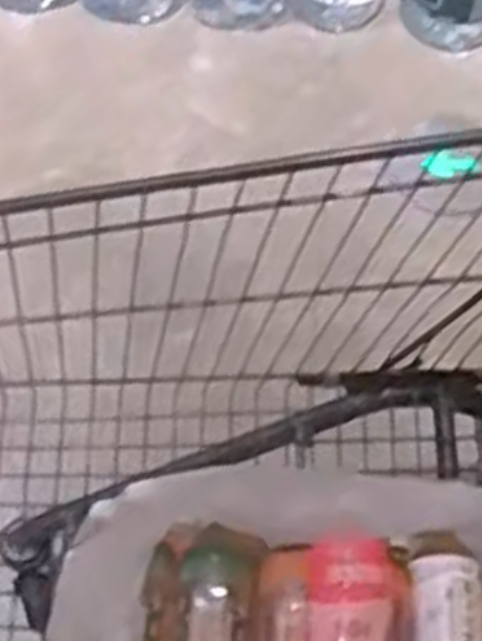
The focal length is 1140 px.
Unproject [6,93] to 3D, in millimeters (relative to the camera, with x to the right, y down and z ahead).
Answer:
(-355, -345, 1715)

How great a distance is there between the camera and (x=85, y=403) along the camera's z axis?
1062mm

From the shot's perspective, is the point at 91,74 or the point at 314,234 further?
the point at 91,74

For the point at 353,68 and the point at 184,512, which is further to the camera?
the point at 353,68

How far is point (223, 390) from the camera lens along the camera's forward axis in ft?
3.531

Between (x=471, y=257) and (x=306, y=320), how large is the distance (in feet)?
0.508

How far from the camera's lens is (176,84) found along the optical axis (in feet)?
5.652

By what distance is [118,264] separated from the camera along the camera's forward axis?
2.892 feet

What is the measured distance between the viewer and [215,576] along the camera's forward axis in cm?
91.2

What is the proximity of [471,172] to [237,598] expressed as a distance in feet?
1.247

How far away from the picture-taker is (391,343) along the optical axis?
103.6 centimetres

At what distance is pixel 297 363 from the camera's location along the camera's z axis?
105.4cm

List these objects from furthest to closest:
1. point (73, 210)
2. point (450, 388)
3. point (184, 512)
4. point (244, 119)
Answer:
point (244, 119) > point (450, 388) > point (184, 512) > point (73, 210)

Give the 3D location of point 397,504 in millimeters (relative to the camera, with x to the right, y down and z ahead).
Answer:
(124, 144, 909)

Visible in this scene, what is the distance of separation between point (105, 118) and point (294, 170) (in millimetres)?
959

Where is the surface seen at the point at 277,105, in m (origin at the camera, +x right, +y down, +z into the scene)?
(0.054, -0.322, 1.685)

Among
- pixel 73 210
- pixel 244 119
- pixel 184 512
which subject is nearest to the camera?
pixel 73 210

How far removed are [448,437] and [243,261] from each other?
0.335m

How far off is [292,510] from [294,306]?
0.553 feet

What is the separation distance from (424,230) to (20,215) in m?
0.302

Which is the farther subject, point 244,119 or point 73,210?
point 244,119

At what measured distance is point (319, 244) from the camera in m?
0.873

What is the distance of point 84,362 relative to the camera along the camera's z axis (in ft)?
3.347
